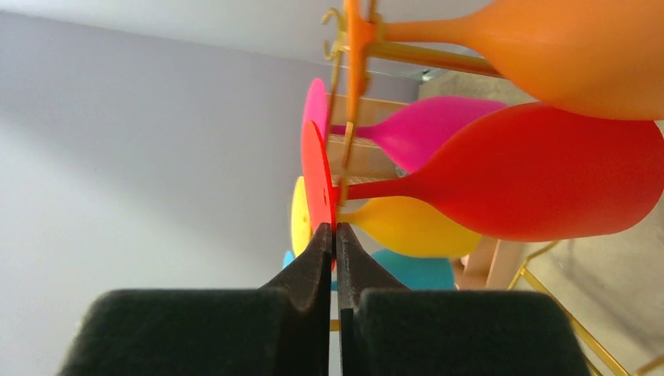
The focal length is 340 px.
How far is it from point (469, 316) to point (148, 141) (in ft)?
2.681

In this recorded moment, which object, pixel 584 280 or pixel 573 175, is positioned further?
pixel 584 280

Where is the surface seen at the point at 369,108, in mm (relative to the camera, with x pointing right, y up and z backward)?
(59, 164, -655)

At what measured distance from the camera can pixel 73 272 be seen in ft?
2.346

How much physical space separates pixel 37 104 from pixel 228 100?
374 mm

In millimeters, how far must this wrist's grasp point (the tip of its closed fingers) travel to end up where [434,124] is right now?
176

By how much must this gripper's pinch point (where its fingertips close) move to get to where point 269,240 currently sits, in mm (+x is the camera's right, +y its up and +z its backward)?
(-156, -93, -633)

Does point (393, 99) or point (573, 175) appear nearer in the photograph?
point (573, 175)

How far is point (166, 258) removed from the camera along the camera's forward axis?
0.745 meters

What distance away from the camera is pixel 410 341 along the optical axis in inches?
1.22

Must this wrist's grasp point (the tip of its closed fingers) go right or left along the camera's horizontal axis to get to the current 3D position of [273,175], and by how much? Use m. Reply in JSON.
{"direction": "left", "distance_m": 0.146}

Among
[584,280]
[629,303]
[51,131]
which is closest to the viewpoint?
[629,303]

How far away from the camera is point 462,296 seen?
0.034 metres

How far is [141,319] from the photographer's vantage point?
0.032m

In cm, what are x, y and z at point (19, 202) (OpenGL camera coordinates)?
(-65.5, -1.8, -69.0)

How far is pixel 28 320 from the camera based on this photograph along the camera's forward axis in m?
0.707

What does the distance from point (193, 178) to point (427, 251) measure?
58.8 centimetres

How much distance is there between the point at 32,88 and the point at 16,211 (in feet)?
0.829

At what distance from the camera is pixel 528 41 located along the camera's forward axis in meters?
0.122

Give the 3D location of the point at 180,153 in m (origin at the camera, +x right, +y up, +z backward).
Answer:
(-0.343, 0.086, -0.736)

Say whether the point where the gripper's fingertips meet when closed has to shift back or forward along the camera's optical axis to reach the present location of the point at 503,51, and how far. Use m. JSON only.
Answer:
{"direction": "back", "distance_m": 0.020}

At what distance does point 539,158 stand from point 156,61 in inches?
30.83

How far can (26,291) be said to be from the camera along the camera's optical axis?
703mm

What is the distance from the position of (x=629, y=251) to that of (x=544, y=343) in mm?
427

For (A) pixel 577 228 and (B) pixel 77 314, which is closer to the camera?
(A) pixel 577 228

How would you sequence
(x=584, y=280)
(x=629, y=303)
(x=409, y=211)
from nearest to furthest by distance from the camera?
(x=409, y=211) → (x=629, y=303) → (x=584, y=280)

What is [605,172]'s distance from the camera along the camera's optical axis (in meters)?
0.149
